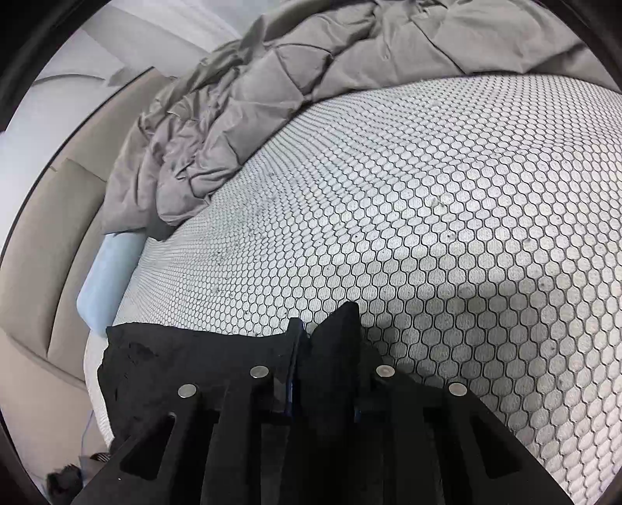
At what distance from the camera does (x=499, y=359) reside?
0.079m

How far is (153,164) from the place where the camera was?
49.6 cm

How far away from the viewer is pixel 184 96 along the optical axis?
468 mm

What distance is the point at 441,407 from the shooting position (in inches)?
2.53

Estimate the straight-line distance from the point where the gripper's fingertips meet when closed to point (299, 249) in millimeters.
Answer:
75

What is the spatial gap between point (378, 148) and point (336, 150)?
0.050 metres

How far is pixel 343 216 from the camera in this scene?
17.1cm

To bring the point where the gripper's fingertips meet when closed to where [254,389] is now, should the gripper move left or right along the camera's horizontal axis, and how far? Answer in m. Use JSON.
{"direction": "left", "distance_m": 0.024}

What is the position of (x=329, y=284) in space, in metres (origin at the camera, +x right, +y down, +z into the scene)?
(0.007, 0.011, 0.150)

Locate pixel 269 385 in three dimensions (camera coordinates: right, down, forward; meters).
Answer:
(-0.018, 0.044, 0.081)

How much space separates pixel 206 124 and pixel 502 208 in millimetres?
552

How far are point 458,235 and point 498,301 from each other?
0.042 meters

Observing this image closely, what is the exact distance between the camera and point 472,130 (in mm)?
133

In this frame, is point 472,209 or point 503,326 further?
point 472,209

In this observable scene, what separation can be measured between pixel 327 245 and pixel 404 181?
0.071m

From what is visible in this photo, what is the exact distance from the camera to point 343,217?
0.170m

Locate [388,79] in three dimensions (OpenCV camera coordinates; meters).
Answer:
(0.087, -0.237, 0.223)

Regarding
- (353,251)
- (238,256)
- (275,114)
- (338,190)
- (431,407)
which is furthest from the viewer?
(275,114)

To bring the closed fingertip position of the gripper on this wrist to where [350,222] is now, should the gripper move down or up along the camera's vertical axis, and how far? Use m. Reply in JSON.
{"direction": "up", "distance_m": 0.068}

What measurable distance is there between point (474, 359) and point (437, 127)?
17.3 cm

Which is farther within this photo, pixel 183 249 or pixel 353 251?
pixel 183 249

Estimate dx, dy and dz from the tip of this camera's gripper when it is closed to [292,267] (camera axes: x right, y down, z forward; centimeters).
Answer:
(-2.0, -3.7, 4.8)

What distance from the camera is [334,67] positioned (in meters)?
0.260

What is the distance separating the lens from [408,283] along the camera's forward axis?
121 mm

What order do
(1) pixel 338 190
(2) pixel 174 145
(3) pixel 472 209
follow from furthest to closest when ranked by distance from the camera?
(2) pixel 174 145 → (1) pixel 338 190 → (3) pixel 472 209

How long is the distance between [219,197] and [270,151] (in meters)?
0.113

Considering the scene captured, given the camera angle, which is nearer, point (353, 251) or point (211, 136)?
point (353, 251)
